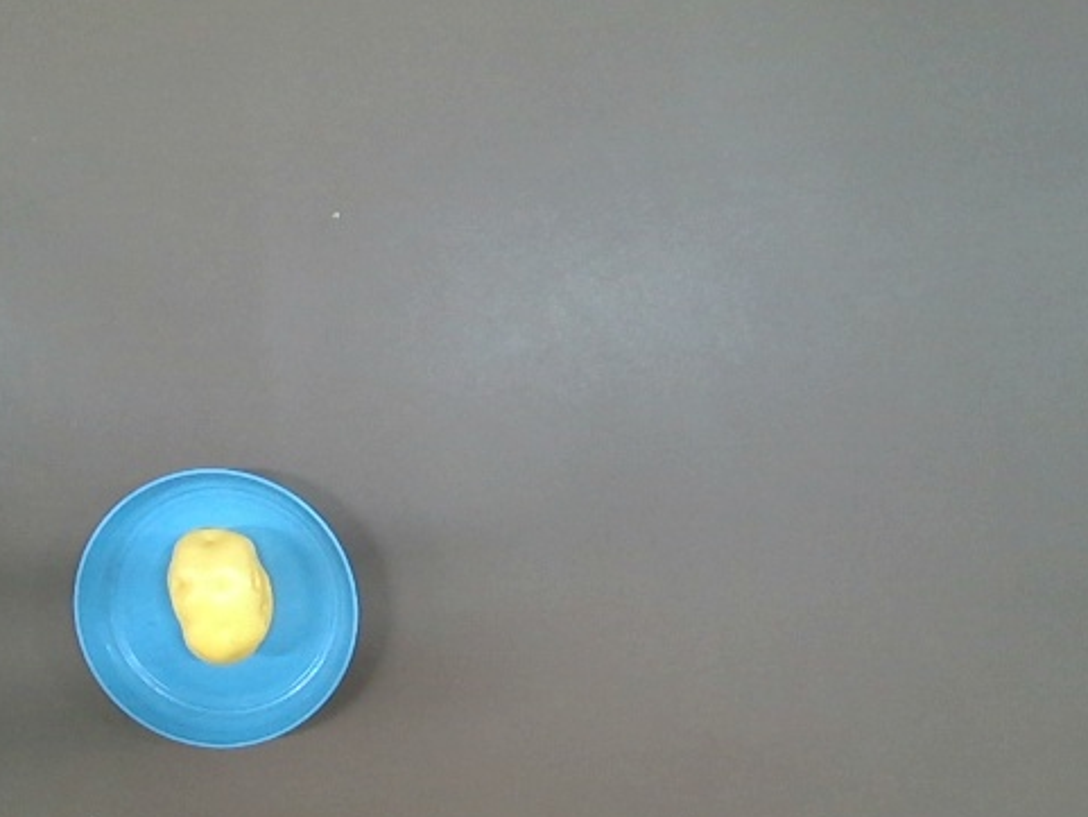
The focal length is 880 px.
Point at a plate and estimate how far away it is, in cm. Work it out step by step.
Pixel: (191, 702)
Opposite edges: (75, 608), (358, 608)
Apparent span = 358 - 75 = 283 px
Physical span: about 19.7 cm
Distance = focal length * physical span / apparent span = 880 * 19.7 / 283 = 61.3 cm
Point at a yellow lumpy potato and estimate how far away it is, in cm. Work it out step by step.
Pixel: (222, 596)
Opposite edges: (220, 530), (220, 664)
Apparent span = 664 - 530 = 134 px
Physical span: about 9.1 cm
Distance = focal length * physical span / apparent span = 880 * 9.1 / 134 = 59.8 cm
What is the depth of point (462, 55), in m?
0.575
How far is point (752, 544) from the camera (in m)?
0.619
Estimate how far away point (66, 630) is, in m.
0.632
